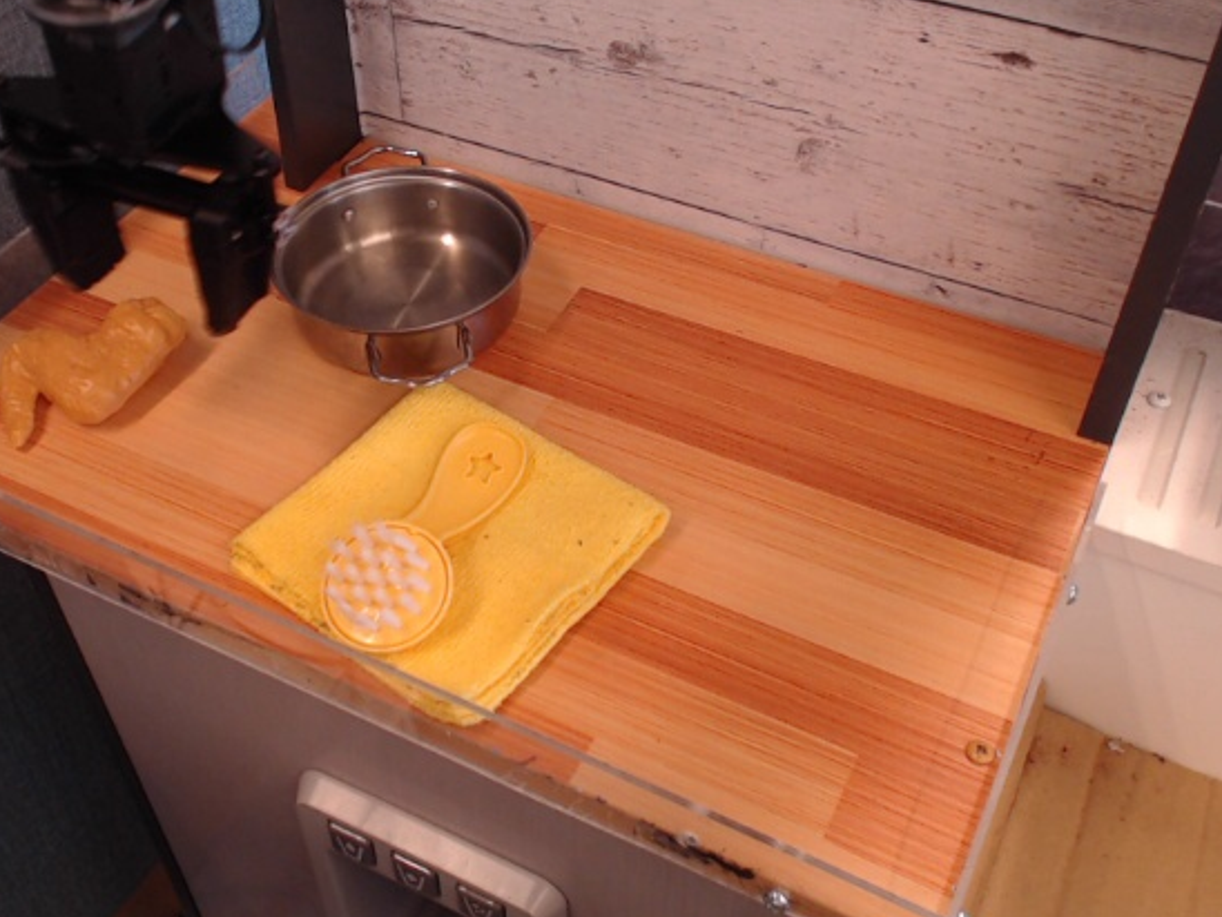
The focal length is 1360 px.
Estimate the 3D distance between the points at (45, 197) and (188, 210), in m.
0.047
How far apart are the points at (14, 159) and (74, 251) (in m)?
0.037
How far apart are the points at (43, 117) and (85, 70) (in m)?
0.033
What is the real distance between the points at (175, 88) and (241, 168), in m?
0.034
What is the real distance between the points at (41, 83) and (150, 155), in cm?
5.3
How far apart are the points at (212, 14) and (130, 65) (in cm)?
4.0
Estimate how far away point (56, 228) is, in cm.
43.1
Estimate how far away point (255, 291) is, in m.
0.444
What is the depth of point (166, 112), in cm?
39.8
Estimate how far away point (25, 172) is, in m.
0.417
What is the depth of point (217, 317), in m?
0.431
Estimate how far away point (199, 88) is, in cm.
41.0
